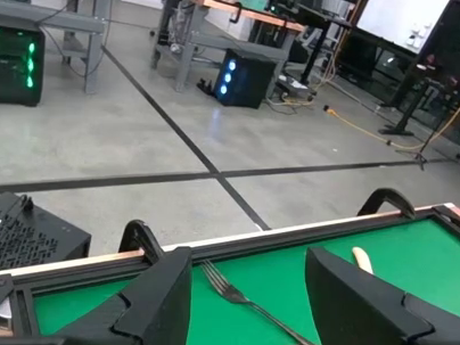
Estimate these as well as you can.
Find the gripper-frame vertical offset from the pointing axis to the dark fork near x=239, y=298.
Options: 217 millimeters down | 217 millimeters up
217 millimeters down
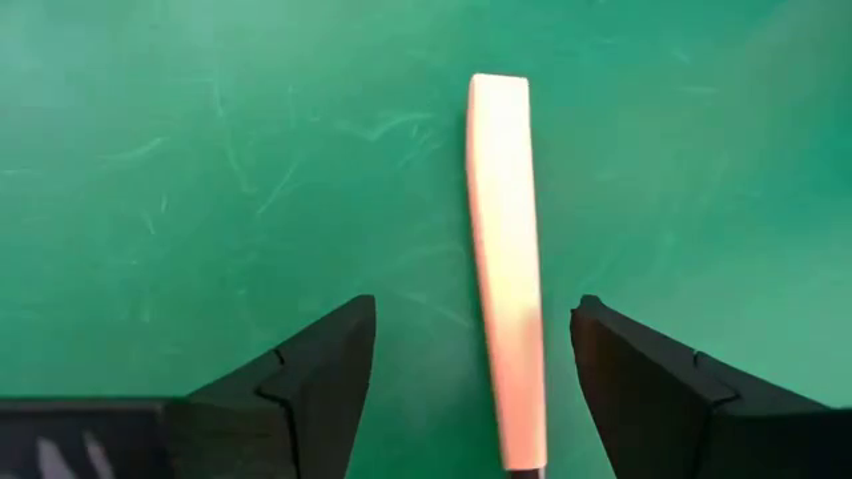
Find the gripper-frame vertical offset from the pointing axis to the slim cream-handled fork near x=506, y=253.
11 millimeters up
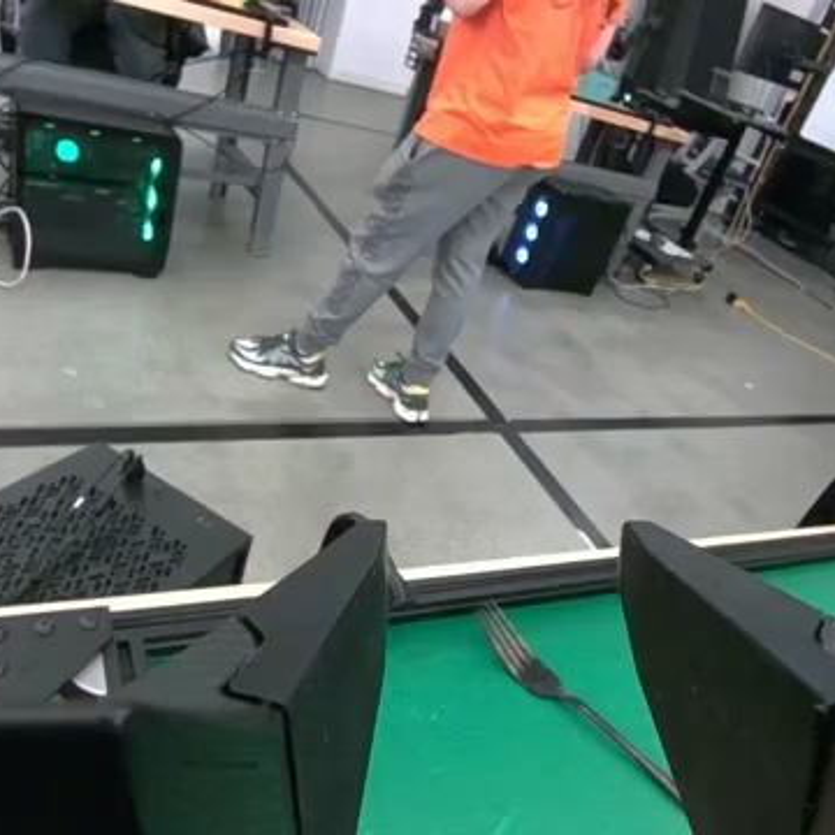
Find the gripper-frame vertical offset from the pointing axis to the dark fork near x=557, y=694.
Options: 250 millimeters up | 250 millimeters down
250 millimeters down
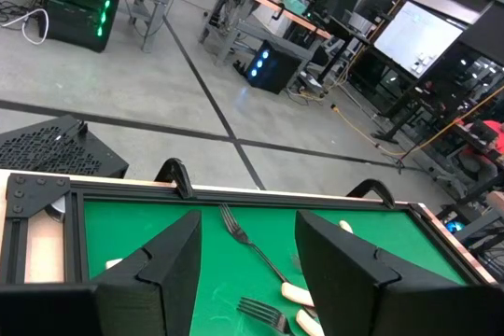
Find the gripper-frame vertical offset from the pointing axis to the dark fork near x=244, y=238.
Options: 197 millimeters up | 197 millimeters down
197 millimeters down
